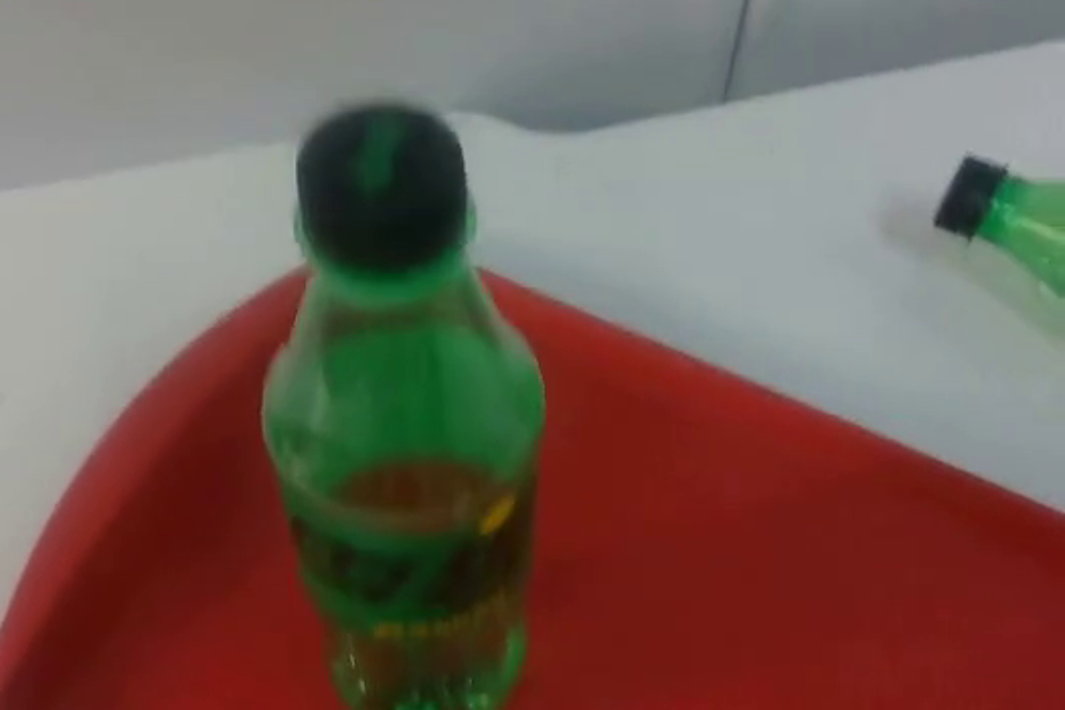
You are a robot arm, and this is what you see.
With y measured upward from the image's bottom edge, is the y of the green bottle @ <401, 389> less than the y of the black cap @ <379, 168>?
Yes
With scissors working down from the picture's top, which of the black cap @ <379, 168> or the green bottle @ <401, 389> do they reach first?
The black cap
